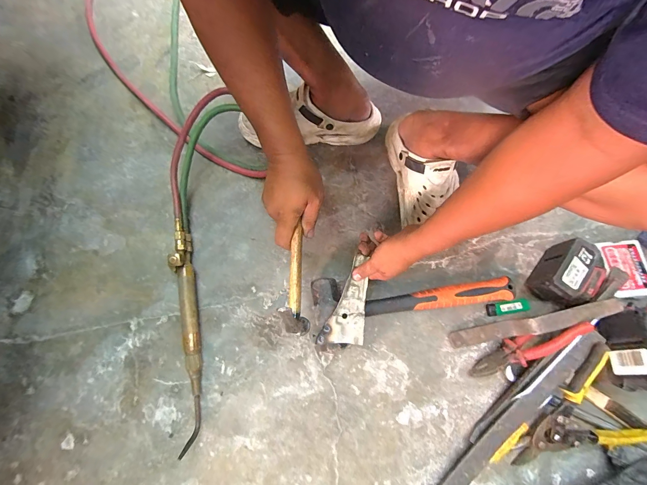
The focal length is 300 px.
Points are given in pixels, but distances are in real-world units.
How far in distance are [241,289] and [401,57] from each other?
464 mm

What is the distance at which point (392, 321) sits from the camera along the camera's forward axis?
569 millimetres

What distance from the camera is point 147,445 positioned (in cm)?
50.8

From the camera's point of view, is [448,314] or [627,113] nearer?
[627,113]

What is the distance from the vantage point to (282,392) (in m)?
0.533

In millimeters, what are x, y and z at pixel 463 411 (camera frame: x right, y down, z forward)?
(249, 300, 529)

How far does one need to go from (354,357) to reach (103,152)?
70.5 cm

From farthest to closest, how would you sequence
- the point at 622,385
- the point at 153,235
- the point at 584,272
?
the point at 153,235, the point at 584,272, the point at 622,385

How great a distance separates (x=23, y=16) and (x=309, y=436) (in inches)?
46.89

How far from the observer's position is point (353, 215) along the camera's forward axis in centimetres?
63.2

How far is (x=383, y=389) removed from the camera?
536 millimetres

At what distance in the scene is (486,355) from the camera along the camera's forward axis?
547 millimetres

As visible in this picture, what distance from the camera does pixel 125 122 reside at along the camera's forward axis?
691mm

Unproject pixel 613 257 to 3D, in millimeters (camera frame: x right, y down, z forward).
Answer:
(547, 28, 560)

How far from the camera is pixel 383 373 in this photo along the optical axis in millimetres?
544

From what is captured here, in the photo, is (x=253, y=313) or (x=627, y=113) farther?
(x=253, y=313)

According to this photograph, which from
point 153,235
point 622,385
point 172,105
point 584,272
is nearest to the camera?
point 622,385

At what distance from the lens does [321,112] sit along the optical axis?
1.952 ft

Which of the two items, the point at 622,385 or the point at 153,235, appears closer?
the point at 622,385

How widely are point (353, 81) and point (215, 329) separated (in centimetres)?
54.6

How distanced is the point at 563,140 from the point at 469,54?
4.62 inches

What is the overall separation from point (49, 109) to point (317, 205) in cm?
72.6

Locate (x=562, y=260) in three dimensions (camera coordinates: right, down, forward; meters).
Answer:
(0.435, 0.032, 0.541)
